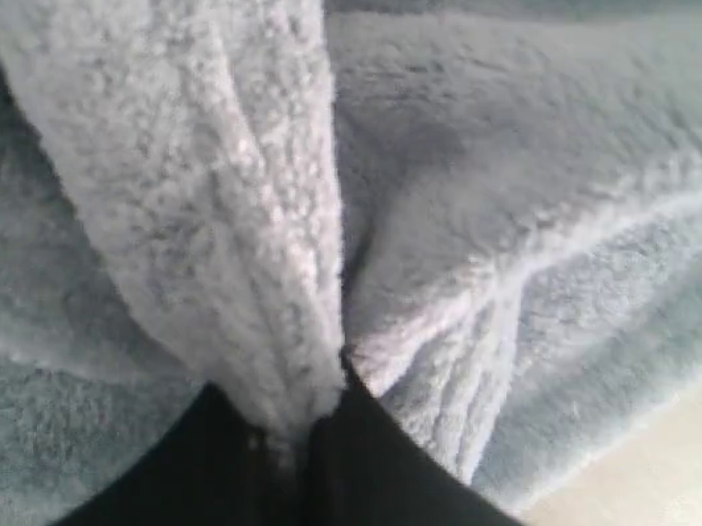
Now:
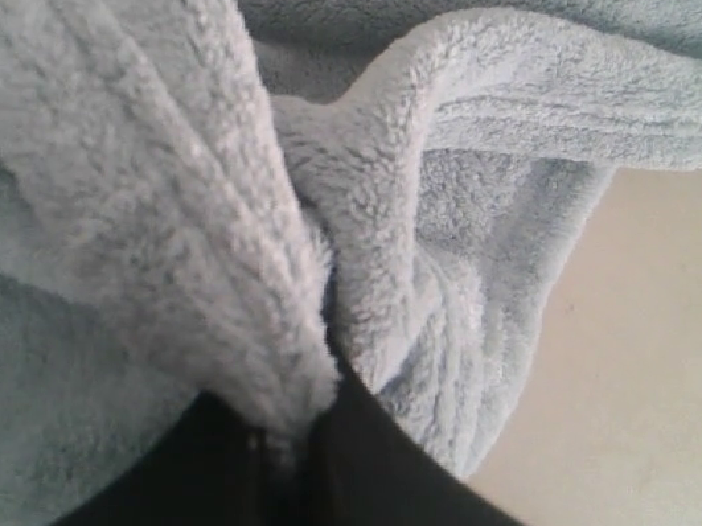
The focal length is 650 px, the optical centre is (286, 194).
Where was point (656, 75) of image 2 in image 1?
out of view
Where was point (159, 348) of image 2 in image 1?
moved
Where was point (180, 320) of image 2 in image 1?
moved
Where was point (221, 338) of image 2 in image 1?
moved
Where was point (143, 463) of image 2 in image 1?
on the gripper
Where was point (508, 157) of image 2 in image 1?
out of view
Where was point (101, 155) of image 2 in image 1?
moved
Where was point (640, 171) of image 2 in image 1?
out of view
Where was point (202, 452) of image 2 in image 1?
on the gripper
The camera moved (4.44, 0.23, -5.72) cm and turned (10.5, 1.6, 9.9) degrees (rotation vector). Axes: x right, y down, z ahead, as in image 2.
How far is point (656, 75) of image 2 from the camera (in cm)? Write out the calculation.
Match in image 1: out of view, so can't triangulate
Estimated depth ≈ 16.6 cm
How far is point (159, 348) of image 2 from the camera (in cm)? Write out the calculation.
Match in image 1: it moved, so can't triangulate
Estimated depth ≈ 8.9 cm
